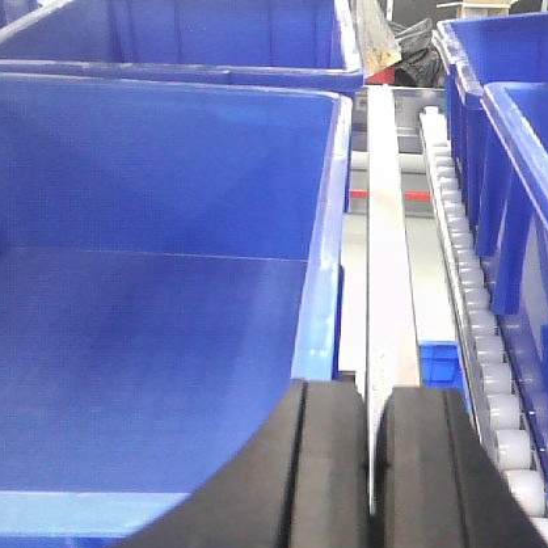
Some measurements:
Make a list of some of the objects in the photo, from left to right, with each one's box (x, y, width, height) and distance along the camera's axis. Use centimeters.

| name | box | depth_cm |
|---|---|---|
| white round object | [451, 232, 22, 18] | 66.3 |
| white round object | [459, 267, 26, 20] | 60.8 |
| white round object | [473, 334, 32, 29] | 52.2 |
| white round object | [481, 363, 32, 32] | 49.4 |
| white round object | [488, 393, 34, 36] | 46.3 |
| white round object | [496, 429, 36, 42] | 43.5 |
| white round object | [505, 469, 40, 48] | 40.6 |

